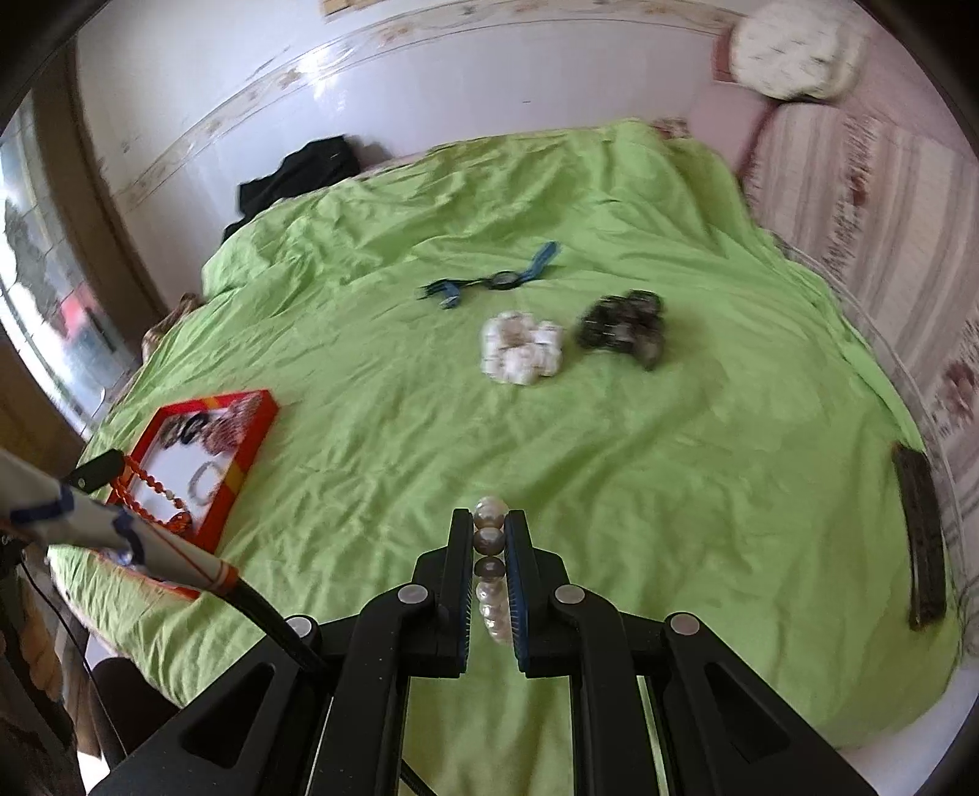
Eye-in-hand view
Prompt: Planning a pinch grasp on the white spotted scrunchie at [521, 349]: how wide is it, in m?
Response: 0.082

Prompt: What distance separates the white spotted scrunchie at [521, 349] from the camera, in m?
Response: 0.366

